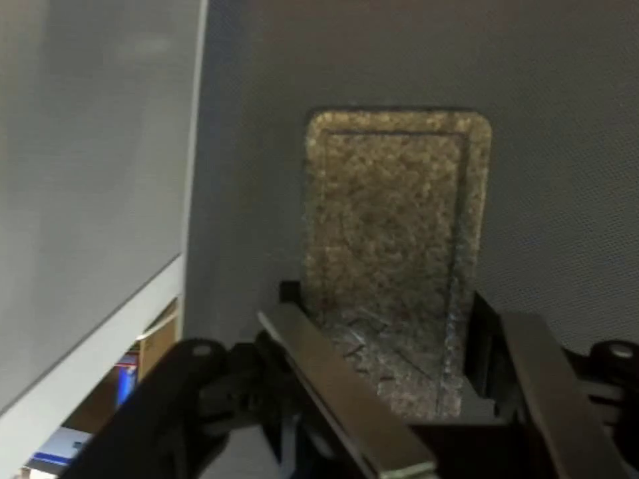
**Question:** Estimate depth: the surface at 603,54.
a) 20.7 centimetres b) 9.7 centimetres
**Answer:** a

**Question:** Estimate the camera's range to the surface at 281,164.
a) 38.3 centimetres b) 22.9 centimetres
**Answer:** b

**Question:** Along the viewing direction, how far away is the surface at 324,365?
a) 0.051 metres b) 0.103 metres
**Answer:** b

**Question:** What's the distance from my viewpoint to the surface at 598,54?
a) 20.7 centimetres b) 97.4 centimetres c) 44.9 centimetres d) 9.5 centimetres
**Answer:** a

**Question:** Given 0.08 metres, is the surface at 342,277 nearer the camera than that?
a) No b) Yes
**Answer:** a

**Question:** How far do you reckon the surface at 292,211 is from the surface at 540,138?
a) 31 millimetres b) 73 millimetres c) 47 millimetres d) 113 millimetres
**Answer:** d

